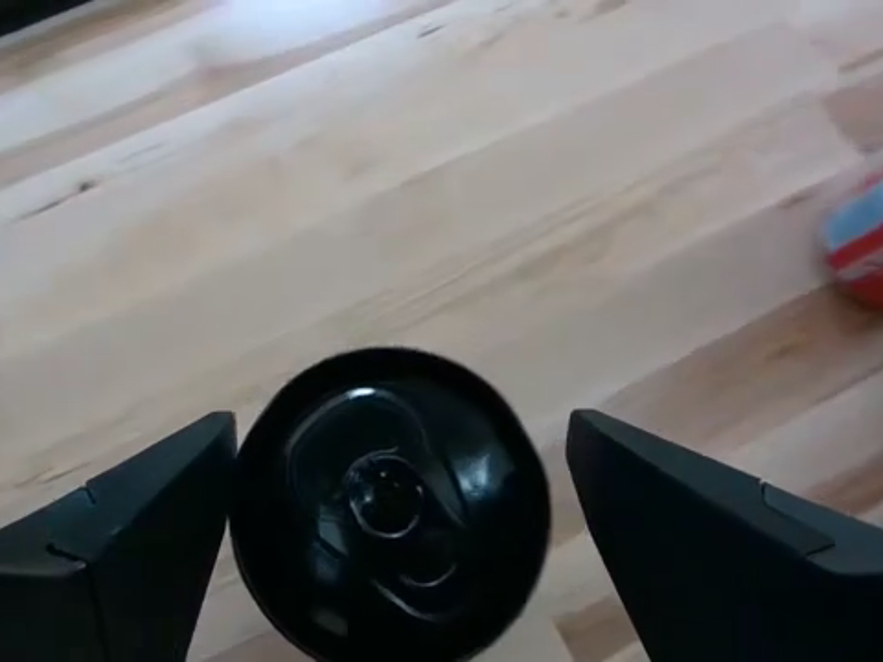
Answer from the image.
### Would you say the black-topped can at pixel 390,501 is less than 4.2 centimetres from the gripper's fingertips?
Yes

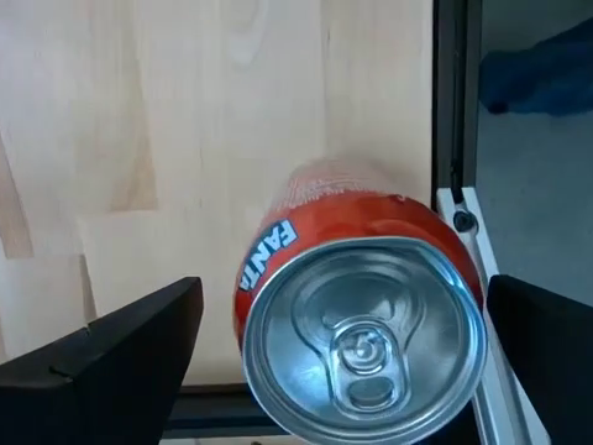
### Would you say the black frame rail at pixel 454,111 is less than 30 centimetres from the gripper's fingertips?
Yes

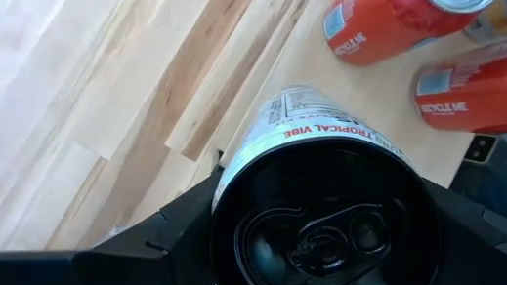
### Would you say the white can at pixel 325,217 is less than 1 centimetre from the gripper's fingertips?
No

